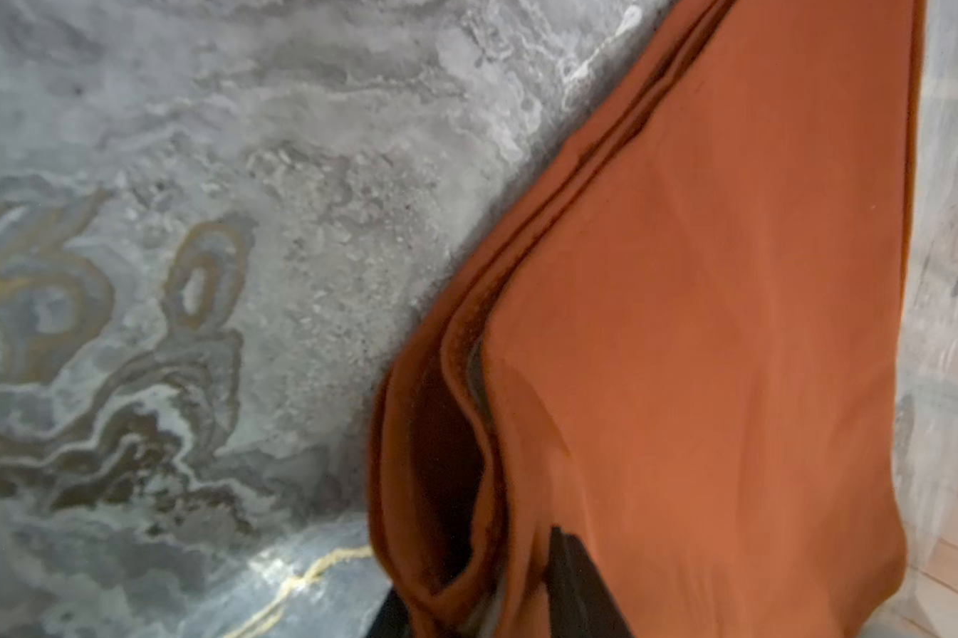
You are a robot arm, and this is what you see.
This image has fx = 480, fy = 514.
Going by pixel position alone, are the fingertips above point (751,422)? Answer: no
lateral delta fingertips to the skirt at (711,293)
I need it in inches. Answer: 2.7 inches right
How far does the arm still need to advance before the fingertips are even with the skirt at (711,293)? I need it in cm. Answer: 7.0 centimeters
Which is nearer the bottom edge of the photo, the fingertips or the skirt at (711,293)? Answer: the fingertips
